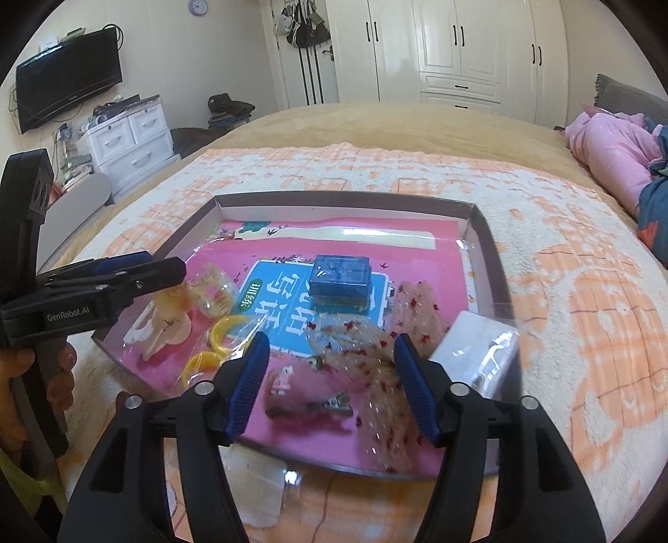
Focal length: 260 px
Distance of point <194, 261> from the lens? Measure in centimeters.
25.8 cm
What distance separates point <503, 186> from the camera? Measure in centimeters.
31.6 cm
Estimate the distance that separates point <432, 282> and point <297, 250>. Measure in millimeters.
127 mm
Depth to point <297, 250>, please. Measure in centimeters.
24.5 cm
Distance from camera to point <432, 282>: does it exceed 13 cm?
yes
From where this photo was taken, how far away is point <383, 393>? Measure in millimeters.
115 mm
